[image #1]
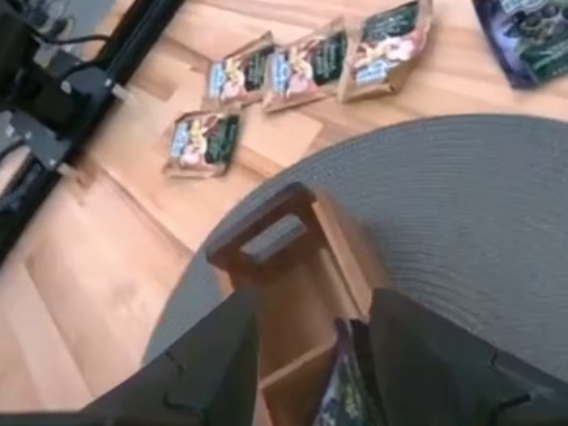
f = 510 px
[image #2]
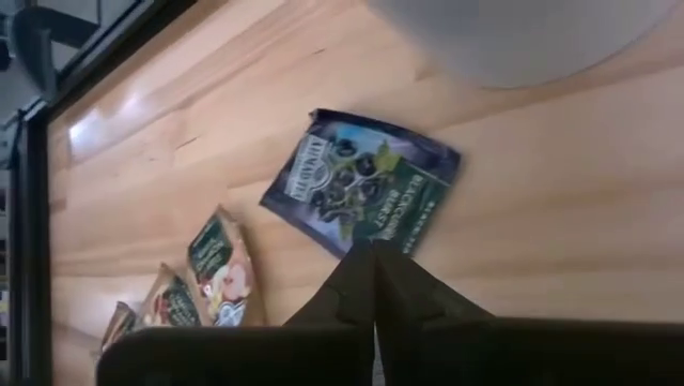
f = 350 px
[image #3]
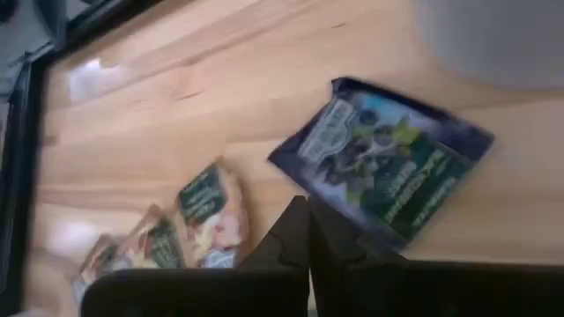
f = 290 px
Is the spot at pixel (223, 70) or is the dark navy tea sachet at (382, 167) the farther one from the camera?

spot at pixel (223, 70)

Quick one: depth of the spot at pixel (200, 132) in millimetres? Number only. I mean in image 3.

200

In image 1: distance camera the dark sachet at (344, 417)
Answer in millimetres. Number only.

204

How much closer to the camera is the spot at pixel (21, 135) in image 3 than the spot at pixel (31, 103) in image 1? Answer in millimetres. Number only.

170

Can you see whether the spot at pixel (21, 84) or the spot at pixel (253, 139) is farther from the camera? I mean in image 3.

spot at pixel (21, 84)

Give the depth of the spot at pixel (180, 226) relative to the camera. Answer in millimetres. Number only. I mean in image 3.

193

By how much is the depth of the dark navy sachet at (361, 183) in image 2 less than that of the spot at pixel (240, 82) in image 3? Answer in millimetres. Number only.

36

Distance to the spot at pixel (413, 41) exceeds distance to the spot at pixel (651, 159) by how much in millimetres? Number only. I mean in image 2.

43

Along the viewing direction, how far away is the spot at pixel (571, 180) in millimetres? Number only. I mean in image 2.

109

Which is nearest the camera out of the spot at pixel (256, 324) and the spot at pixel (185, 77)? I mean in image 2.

spot at pixel (256, 324)

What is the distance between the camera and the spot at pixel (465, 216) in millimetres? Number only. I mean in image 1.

276

